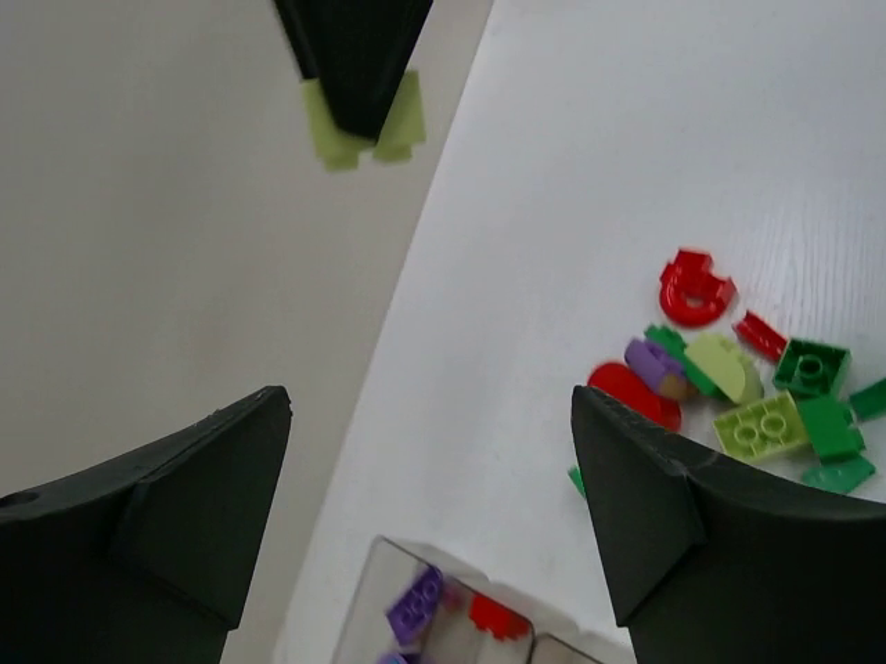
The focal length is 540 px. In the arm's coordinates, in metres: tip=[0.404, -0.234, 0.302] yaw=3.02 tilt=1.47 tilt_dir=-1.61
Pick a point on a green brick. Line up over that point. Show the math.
Green brick: pixel (762, 429)
Where the gripper would land: (726, 543)
Error right in the image ≈ 0.042 m
Error up in the image ≈ 0.057 m
Image right, in the arm's axes = (cos(yaw), sin(yaw)) = (cos(3.02), sin(3.02)) = (-0.993, 0.121)
Image up, in the arm's axes = (-sin(yaw), cos(yaw)) = (-0.121, -0.993)
Move = error right × image right + error up × image up = 0.042 × (-0.993, 0.121) + 0.057 × (-0.121, -0.993) = (-0.049, -0.052) m
Goal = tip + move = (0.404, -0.234) + (-0.049, -0.052) = (0.355, -0.286) m
Distance to move = √((-0.049)² + (-0.052)²) = 0.071 m
Lined up before the move (within 0.02 m)? 0.071 ≥ 0.02, so no
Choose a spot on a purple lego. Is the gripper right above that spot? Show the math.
Purple lego: pixel (410, 614)
Where the gripper would land: (726, 543)
Error right in the image ≈ -0.236 m
Error up in the image ≈ -0.029 m
Image right, in the arm's axes = (cos(yaw), sin(yaw)) = (cos(3.02), sin(3.02)) = (-0.993, 0.121)
Image up, in the arm's axes = (-sin(yaw), cos(yaw)) = (-0.121, -0.993)
Move = error right × image right + error up × image up = -0.236 × (-0.993, 0.121) + (-0.029) × (-0.121, -0.993) = (0.238, 0.000) m
Goal = tip + move = (0.404, -0.234) + (0.238, 0.000) = (0.642, -0.234) m
Distance to move = √(0.238² + 0.000²) = 0.238 m
Lined up (within 0.02 m)? 0.238 ≥ 0.02, so no
